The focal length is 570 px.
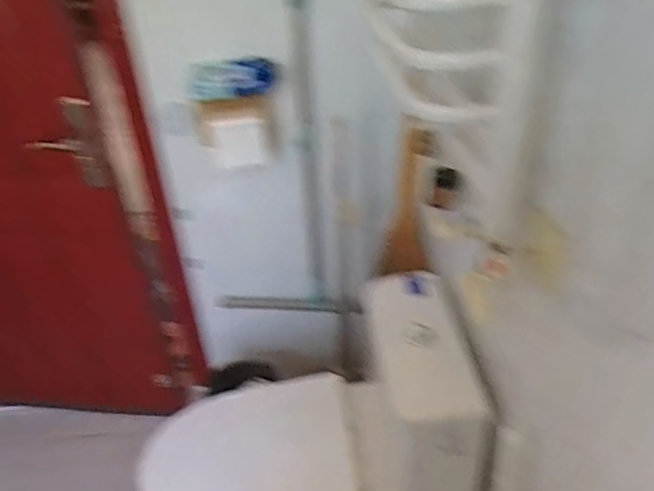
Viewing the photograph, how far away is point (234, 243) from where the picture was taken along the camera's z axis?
5.369ft

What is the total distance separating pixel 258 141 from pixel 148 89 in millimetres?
295

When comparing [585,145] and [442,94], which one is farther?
[442,94]

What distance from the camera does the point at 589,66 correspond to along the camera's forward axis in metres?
0.611

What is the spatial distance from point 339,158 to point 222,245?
1.535 ft

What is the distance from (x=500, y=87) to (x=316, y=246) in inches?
39.01

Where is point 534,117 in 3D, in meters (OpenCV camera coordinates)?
(0.243, -0.150, 0.672)

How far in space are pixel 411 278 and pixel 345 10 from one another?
0.635 metres

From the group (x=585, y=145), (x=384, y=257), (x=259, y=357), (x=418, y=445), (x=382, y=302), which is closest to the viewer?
(x=585, y=145)

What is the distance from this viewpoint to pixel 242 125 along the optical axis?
143.6cm

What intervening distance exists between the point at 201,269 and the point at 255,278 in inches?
6.24

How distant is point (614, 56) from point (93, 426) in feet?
6.062

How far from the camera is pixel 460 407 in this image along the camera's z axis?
1.035 meters

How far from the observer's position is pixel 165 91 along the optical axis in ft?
4.458

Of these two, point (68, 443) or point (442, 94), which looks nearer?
point (442, 94)

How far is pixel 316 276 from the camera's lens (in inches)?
65.92

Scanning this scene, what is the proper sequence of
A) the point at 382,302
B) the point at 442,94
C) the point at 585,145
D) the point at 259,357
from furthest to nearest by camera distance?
the point at 259,357, the point at 382,302, the point at 442,94, the point at 585,145

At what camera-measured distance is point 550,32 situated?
0.603 metres

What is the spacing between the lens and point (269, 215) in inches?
63.28

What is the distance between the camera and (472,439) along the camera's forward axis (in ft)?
3.294

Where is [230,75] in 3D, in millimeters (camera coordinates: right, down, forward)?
(-231, -406, 1354)

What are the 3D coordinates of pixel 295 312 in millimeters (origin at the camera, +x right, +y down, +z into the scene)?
(-93, 200, 1705)

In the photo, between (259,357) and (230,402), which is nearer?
(230,402)
